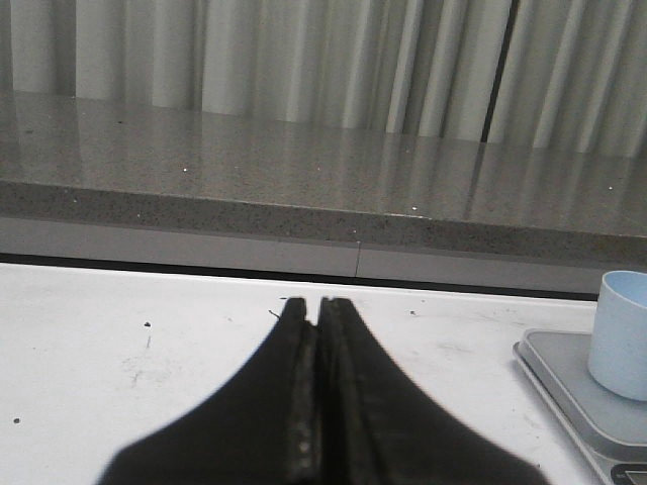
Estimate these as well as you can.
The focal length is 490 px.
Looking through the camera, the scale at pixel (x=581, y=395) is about 388 millimetres away.
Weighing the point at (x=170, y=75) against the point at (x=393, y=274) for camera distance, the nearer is the point at (x=393, y=274).
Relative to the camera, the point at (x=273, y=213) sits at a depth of 565 millimetres.
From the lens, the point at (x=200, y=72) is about 1136 millimetres away.
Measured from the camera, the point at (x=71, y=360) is 414 millimetres away.
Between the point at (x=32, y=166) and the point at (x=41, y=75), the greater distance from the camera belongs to the point at (x=41, y=75).
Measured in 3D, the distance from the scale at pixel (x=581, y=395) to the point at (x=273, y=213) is 344 millimetres.
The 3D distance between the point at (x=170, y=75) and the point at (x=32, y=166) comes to 568 millimetres.
